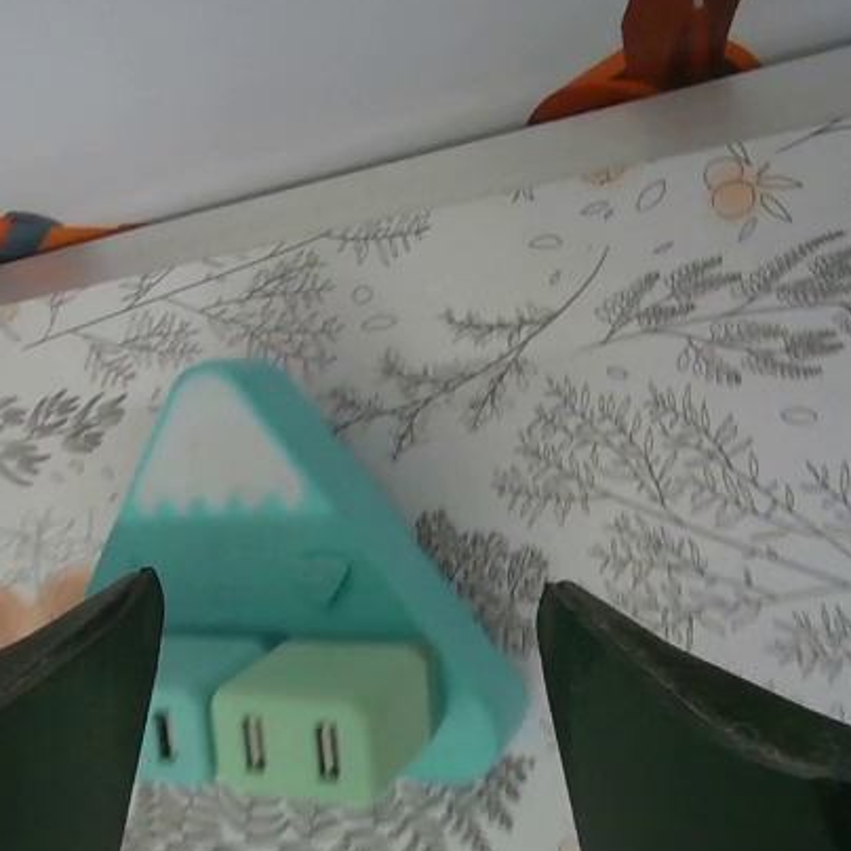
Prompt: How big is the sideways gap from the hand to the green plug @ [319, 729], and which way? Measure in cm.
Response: left 0.6 centimetres

